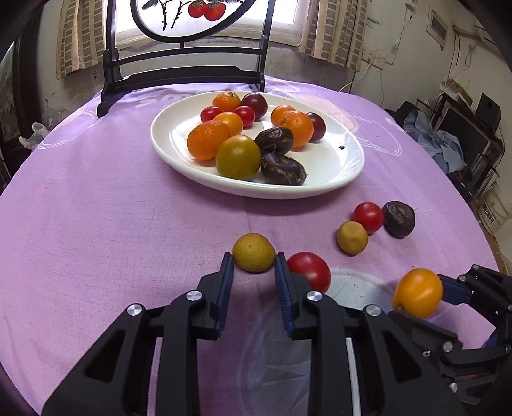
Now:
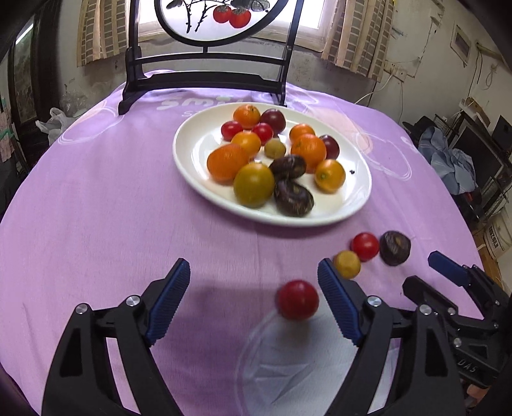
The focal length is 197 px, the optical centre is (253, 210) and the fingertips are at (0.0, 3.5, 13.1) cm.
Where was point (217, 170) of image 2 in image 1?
[198, 146]
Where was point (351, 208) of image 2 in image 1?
[346, 177]
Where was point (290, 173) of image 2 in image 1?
[277, 145]
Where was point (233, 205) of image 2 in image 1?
[218, 177]
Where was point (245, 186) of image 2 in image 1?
[229, 157]
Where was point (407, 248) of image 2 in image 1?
[412, 217]
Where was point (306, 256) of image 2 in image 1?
[305, 230]
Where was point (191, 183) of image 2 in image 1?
[171, 163]
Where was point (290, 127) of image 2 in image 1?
[272, 110]
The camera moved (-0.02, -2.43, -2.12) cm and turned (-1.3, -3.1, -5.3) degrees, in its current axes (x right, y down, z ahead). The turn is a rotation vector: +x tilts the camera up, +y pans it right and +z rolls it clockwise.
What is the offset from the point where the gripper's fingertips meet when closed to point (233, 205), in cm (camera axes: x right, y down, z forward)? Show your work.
Same point in image 1: (218, 177)
Lens distortion: small
Corrected for the turn = (218, 177) rotated by (1.3, 3.1, 5.3) degrees = (232, 170)
Parallax in y = 170 - 205 = -35 px
Pixels from centre = 170 - 210 = -40 px
Depth = (focal length · move down - pixels from centre · move ahead) / parallax = (197 · (-2.43) - (-40) · (-2.12)) / (-35) = (-478.71 - 84.8) / (-35) = -563.51 / (-35) = 16.1 cm
Right of the camera = (x - centre x) · depth / focal length = (233 - 253) · 16.1 / 197 = -1.6 cm
Down from the camera = (y - centre y) · depth / focal length = (205 - 210) · 16.1 / 197 = -0.4 cm
Offset = (right, down, depth) - fingertips = (-1.6, -0.4, 16.1) - (0.0, 3.5, 13.1) = (-1.6, -3.9, 3.0) cm
Would closing now pinch that exact spot? no
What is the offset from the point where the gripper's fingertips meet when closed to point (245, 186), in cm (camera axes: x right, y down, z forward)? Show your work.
Same point in image 1: (229, 157)
Lens distortion: small
Corrected for the turn = (229, 157) rotated by (1.3, 3.1, 5.3) degrees = (245, 151)
Parallax in y = 151 - 186 = -35 px
Pixels from centre = 151 - 210 = -59 px
Depth = (focal length · move down - pixels from centre · move ahead) / parallax = (197 · (-2.43) - (-59) · (-2.12)) / (-35) = (-478.71 - 125.08) / (-35) = -603.79 / (-35) = 17.3 cm
Right of the camera = (x - centre x) · depth / focal length = (245 - 253) · 17.3 / 197 = -0.7 cm
Down from the camera = (y - centre y) · depth / focal length = (186 - 210) · 17.3 / 197 = -2.1 cm
Offset = (right, down, depth) - fingertips = (-0.7, -2.1, 17.3) - (0.0, 3.5, 13.1) = (-0.7, -5.6, 4.2) cm
Would closing now pinch that exact spot? no
